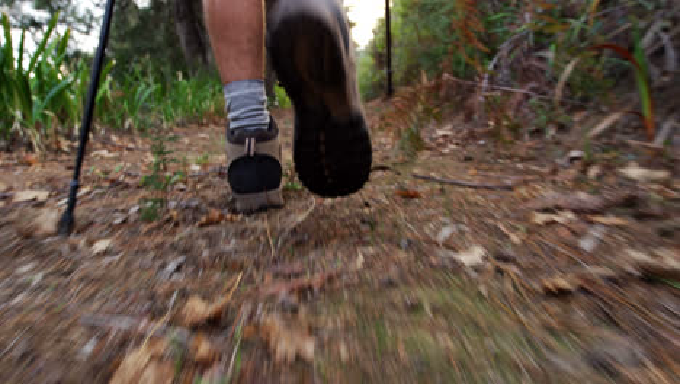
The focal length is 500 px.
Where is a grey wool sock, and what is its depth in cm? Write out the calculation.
Location: (247, 105)
Edges: (240, 82), (253, 130)
Span in pixels = √((253 - 240)² + (130 - 82)²) = 50 px
Physical span ≈ 7.4 cm
Distance = focal length × physical span / span in pixels = 500 × 7.4 / 50 = 74.0 cm
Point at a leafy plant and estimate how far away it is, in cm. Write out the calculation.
Location: (159, 178)
Edges: (151, 220), (167, 136)
Span in pixels = √((167 - 151)² + (220 - 136)²) = 86 px
Physical span ≈ 16.2 cm
Distance = focal length × physical span / span in pixels = 500 × 16.2 / 86 = 94.2 cm
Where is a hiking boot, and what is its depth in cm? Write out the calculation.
Location: (255, 168)
Edges: (252, 131), (256, 211)
Span in pixels = √((256 - 252)² + (211 - 131)²) = 80 px
Physical span ≈ 12.4 cm
Distance = focal length × physical span / span in pixels = 500 × 12.4 / 80 = 77.5 cm
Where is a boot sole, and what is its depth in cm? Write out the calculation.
Location: (321, 106)
Edges: (297, 13), (345, 195)
Span in pixels = √((345 - 297)² + (195 - 13)²) = 188 px
Physical span ≈ 26.2 cm
Distance = focal length × physical span / span in pixels = 500 × 26.2 / 188 = 69.7 cm
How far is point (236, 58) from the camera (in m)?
0.732
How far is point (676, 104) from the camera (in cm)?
91.3
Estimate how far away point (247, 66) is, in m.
0.738
